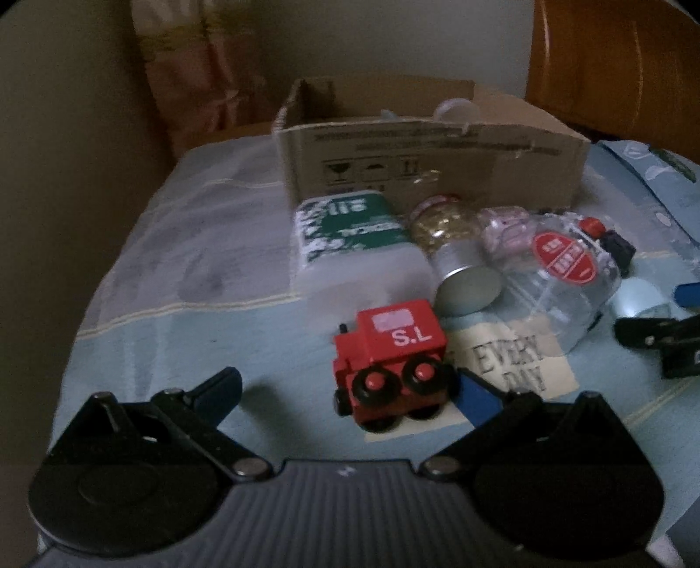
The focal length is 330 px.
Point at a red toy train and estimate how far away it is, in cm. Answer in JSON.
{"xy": [390, 369], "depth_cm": 12.5}
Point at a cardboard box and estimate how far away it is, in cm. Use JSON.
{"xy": [519, 156], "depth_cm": 20.3}
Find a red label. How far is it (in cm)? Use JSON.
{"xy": [562, 255], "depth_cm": 15.3}
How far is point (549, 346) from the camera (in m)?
0.16
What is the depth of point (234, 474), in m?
0.06
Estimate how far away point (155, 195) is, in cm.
30.4
